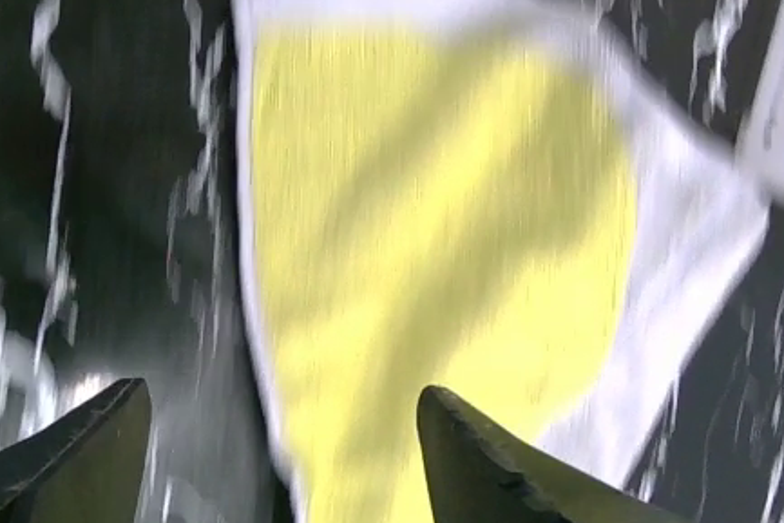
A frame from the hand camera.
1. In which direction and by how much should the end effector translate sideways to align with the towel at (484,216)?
6.9 cm right
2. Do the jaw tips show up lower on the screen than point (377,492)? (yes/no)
no
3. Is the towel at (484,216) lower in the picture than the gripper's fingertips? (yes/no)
no
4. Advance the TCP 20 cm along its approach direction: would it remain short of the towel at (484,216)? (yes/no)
no
